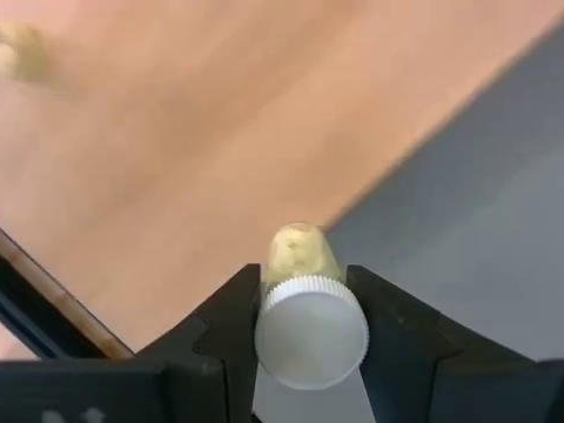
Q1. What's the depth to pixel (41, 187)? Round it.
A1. 18 centimeters.

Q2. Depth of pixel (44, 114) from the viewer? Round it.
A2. 17 centimeters.

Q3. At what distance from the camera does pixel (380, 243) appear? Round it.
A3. 22 centimeters.

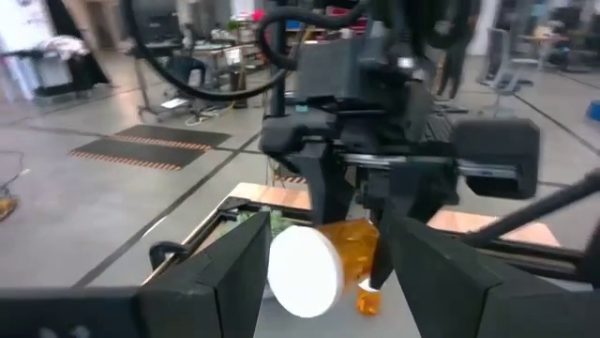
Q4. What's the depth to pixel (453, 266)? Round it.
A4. 7 centimeters.

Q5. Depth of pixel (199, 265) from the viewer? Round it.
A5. 7 centimeters.

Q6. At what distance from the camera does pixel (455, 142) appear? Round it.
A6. 16 centimeters.

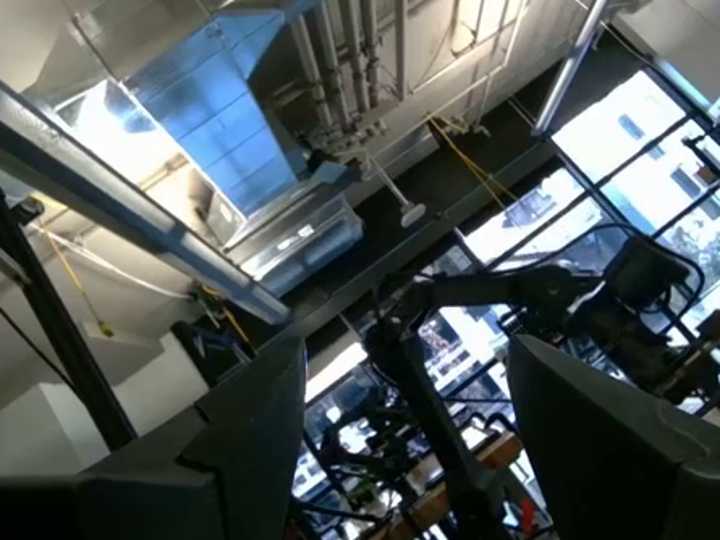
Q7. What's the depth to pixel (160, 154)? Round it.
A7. 317 centimeters.

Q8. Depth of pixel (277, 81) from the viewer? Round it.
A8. 323 centimeters.

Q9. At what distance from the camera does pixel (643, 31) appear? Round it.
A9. 419 centimeters.

